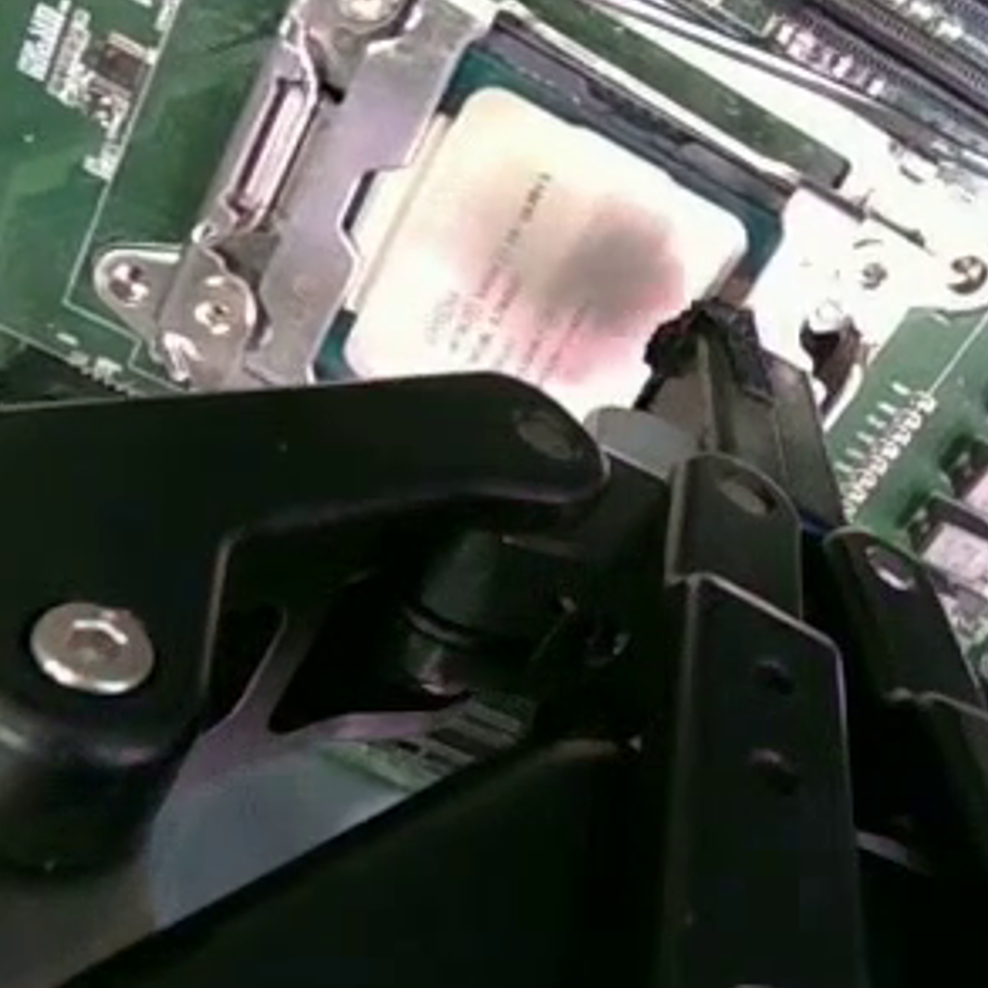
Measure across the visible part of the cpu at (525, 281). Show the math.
Actual size ≈ 3.5 cm
Endpoints: (401, 204), (638, 352)
Apparent size = √((638 − 401)² + (352 − 204)²) = 279 px
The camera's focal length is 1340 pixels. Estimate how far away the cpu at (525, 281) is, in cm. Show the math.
Depth = focal length × actual size / apparent size = 1340 × 3.5 / 279 = 16.8 cm
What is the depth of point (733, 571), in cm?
11.0
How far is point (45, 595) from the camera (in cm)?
7.5
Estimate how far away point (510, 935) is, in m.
0.074
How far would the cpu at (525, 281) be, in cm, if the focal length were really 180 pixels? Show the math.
Depth = focal length × actual size / apparent size = 180 × 3.5 / 279 = 2.3 cm
